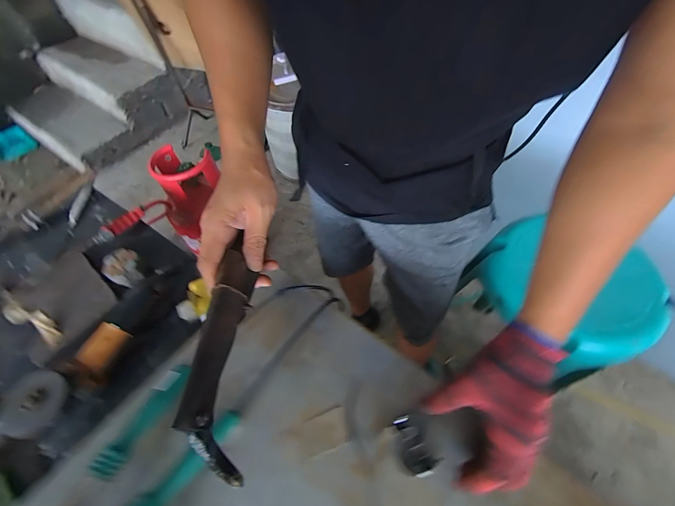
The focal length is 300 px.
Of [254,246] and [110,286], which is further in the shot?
[110,286]

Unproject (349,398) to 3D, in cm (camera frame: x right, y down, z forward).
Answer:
(1.5, 18.4, 37.4)

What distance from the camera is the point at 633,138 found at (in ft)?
0.83

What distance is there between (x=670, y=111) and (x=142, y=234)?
3.138 ft

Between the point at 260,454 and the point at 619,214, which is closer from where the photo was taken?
the point at 619,214

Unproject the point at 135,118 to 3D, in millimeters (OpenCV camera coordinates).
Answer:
(-1302, -866, 1898)

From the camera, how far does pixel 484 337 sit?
3.617ft

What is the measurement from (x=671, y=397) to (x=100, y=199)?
1902 mm

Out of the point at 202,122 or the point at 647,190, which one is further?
the point at 202,122

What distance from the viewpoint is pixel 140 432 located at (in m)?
0.34

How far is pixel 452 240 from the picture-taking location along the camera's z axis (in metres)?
0.51

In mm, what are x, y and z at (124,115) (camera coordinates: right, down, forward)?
(-1339, -862, 1853)

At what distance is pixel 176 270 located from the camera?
2.241 ft

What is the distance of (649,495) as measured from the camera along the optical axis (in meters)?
0.80

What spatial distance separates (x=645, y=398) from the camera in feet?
3.20

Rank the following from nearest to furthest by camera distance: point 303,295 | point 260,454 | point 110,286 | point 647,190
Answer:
point 647,190 < point 260,454 < point 303,295 < point 110,286

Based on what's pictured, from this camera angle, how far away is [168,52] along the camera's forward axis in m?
1.62

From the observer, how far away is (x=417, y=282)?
0.58 meters

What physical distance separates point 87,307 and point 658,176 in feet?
3.03

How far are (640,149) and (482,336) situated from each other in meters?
0.99

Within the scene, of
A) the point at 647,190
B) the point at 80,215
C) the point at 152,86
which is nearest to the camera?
the point at 647,190

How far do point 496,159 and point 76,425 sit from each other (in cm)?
86.1

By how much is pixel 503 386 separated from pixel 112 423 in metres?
0.47
